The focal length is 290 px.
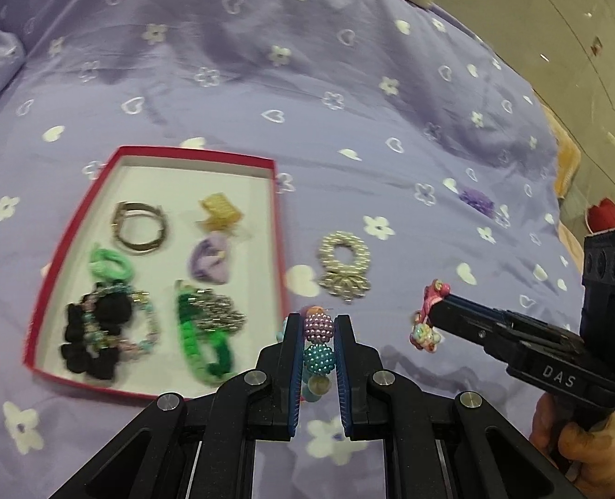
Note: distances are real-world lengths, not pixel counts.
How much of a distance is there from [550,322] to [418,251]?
0.270 metres

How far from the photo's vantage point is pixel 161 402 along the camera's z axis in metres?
0.066

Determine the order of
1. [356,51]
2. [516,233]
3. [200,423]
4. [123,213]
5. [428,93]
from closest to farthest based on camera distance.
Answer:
1. [200,423]
2. [123,213]
3. [356,51]
4. [428,93]
5. [516,233]

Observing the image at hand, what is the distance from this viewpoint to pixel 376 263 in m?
0.322

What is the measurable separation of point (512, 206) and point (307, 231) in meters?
0.649

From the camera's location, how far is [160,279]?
23.4 cm

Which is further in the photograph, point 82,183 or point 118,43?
point 118,43

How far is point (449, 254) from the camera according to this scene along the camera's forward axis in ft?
1.243

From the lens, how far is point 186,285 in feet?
0.745

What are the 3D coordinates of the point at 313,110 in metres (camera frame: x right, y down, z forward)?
(0.010, -0.257, 0.486)

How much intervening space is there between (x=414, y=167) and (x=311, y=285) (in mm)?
367

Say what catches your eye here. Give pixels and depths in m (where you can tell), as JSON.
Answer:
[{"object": "bedspread", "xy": [377, 85], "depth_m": 0.530}, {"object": "red tray", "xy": [257, 228], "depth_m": 0.309}, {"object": "pearl ring", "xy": [343, 261]}]

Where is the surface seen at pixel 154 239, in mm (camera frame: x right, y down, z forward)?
(-154, -10, 259)

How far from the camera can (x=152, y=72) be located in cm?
37.0

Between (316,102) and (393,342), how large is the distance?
44.8 cm

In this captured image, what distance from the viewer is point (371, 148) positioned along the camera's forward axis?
489 millimetres

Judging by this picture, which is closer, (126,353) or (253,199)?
(126,353)

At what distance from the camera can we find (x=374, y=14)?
0.451m
